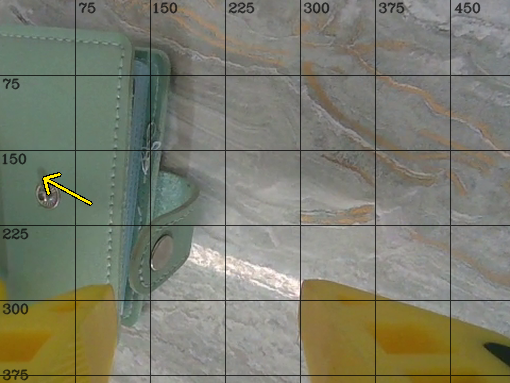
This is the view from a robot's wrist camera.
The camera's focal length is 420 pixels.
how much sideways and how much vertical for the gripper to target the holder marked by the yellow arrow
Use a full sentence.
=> In the wrist camera view, aligning the jaws with the holder marked by the yellow arrow takes a move of 52 millimeters to the left and 6 millimeters up.
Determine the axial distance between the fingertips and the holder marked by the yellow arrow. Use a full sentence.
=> The axial distance from the jaws to the holder marked by the yellow arrow is 46 millimeters.
